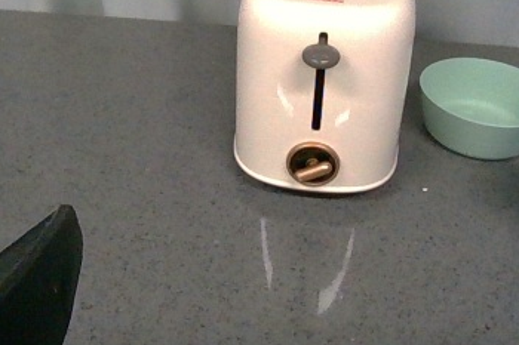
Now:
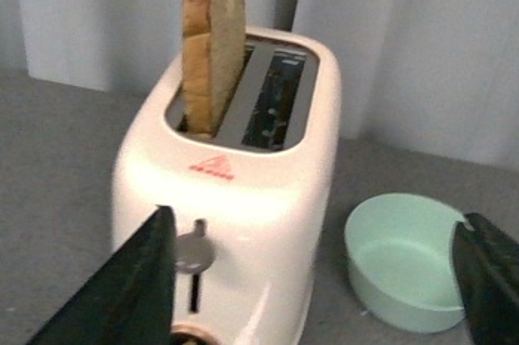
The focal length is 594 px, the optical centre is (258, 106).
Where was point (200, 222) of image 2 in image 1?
[323, 35]
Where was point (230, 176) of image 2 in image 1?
[341, 1]
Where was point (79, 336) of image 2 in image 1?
on the gripper
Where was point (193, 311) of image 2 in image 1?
[315, 127]
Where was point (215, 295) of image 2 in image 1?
[334, 106]
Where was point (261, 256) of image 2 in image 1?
[372, 63]
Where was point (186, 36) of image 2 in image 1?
out of view
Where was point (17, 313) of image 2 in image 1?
[152, 171]
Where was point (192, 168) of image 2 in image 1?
out of view
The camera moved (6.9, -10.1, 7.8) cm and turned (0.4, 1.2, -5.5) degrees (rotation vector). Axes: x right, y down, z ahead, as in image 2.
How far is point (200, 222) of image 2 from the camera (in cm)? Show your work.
Match in image 1: (323, 35)
Lens distortion: small
Without the rotation = (323, 35) rotated by (-0.4, -1.2, 5.5) degrees = (317, 45)
Disparity in y = 45 - 222 = -177 px
Pixels from centre = 45 - 106 = -61 px
Depth = (focal length × move down - pixels from centre × move ahead) / disparity = (594 × (-10.1) - (-61) × 7.8) / (-177) = (-5999.4 - (-475.8)) / (-177) = -5523.6 / (-177) = 31.2 cm
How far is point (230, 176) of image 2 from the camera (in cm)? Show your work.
Match in image 1: (341, 1)
Lens distortion: small
Without the rotation = (341, 1) rotated by (-0.4, -1.2, 5.5) degrees = (338, 13)
Disparity in y = 13 - 176 = -163 px
Pixels from centre = 13 - 106 = -93 px
Depth = (focal length × move down - pixels from centre × move ahead) / disparity = (594 × (-10.1) - (-93) × 7.8) / (-163) = (-5999.4 - (-725.4)) / (-163) = -5274 / (-163) = 32.4 cm
